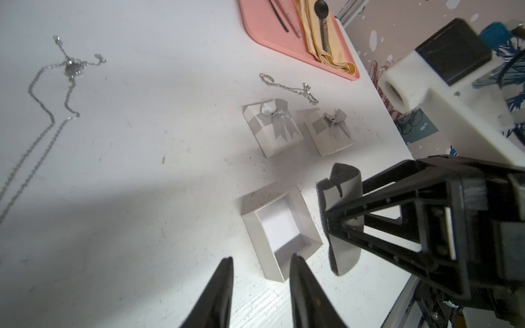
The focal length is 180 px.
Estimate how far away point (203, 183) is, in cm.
20.9
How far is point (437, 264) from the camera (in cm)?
10.6
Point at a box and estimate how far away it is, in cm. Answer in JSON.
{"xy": [281, 229], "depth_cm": 24.0}
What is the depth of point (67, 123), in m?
0.17
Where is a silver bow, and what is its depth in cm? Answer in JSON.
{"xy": [338, 119], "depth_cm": 33.6}
